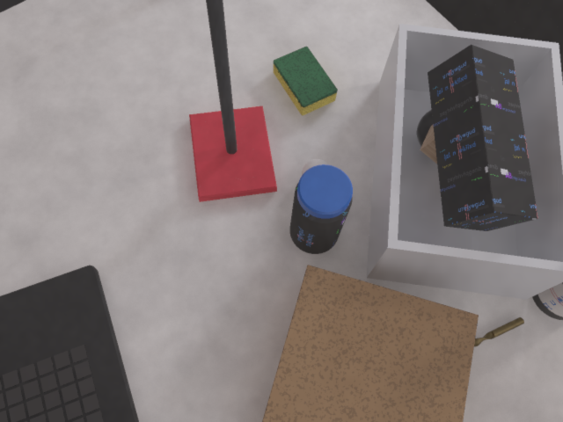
From the camera's point of view, which is nearer: the jar @ (x=320, y=208) or the sponge @ (x=304, y=80)?
1) the sponge 2) the jar
Answer: 2
depth check: the surface at (x=515, y=29) beyond the surface at (x=251, y=363)?
1) No 2) Yes
Answer: 2
Quick one: the box @ (x=480, y=141) or the surface at (x=212, y=126), which is farther out from the camera?
1) the surface at (x=212, y=126) 2) the box @ (x=480, y=141)
Answer: 1
Say the depth of the surface at (x=336, y=360).
1) 0.139 metres 2) 0.273 metres 3) 1.042 metres 4) 0.533 metres
Answer: 4
Report the depth value at the surface at (x=275, y=264).
1) 1.001 metres 2) 0.647 metres
Answer: 2
need distance the box @ (x=480, y=141) to the sponge @ (x=304, y=80)
1) 0.142 metres 2) 0.277 metres
Answer: 2
Tell me how far into the scene the surface at (x=553, y=306) sits, measured from the camera.
1) 0.250 metres 2) 0.609 metres 3) 0.390 metres 4) 0.160 metres
Answer: 2
